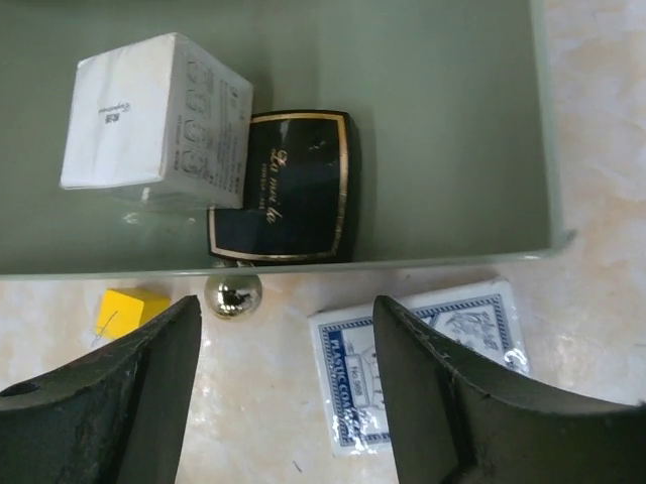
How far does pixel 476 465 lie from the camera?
7.0 cm

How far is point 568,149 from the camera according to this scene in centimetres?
20.4

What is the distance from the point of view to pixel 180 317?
0.388 ft

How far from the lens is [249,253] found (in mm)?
184

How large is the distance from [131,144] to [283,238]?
0.069m

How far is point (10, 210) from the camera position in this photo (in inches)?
6.82

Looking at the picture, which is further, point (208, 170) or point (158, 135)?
point (208, 170)

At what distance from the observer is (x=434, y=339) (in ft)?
0.346

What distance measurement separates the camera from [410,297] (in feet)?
0.645

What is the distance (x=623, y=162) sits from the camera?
0.653 ft

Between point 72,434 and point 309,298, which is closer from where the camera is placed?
point 72,434

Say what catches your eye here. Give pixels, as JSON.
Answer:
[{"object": "drawer", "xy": [447, 121]}]

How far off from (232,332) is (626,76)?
0.734 feet

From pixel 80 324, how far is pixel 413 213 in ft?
0.669

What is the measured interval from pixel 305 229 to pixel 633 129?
152mm

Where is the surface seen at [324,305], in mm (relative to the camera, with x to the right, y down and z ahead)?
(0, 32, 223)

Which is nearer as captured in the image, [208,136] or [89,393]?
[89,393]

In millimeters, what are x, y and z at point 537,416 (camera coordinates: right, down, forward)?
(26, 21, 53)
